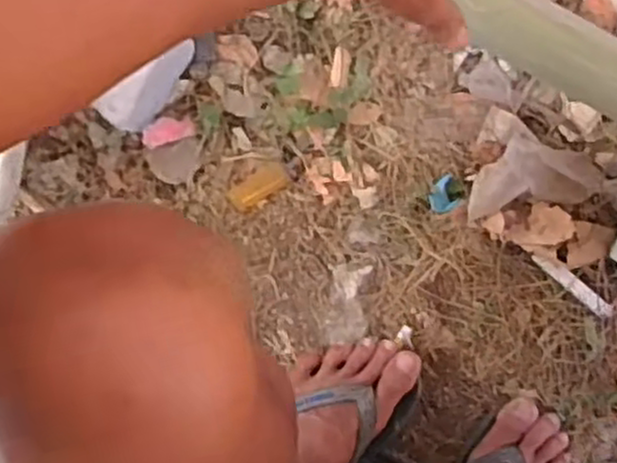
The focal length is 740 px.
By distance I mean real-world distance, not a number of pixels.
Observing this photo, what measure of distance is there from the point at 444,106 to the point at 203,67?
0.243 meters

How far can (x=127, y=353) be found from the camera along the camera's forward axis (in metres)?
0.258

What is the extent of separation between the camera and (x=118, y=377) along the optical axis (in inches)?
10.12

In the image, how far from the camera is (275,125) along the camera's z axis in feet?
2.538

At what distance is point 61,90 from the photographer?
27.9 centimetres

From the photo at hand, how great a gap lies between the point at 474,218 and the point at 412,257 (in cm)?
7.2

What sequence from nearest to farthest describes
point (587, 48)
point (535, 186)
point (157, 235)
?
point (157, 235) → point (587, 48) → point (535, 186)

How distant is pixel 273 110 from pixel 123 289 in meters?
0.527

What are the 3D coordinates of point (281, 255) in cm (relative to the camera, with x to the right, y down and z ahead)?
(-2.2, 2.7, 77.6)

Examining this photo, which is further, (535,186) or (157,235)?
(535,186)

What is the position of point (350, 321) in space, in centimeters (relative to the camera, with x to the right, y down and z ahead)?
(4.7, 9.2, 74.6)

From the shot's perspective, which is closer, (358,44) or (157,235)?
(157,235)

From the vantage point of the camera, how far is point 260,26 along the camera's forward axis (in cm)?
77.2

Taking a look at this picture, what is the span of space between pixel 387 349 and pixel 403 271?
0.258 feet

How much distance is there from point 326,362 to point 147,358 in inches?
18.83

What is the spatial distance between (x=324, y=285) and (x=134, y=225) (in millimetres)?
491

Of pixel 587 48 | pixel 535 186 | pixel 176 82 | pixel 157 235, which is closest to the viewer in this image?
pixel 157 235

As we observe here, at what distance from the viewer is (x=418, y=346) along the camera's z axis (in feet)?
2.387

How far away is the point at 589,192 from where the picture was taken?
0.697m

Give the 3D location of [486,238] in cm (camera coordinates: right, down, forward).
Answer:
(17.8, 0.7, 71.5)

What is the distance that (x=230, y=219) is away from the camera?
0.788 m

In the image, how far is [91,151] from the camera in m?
0.808

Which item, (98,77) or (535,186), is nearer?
(98,77)
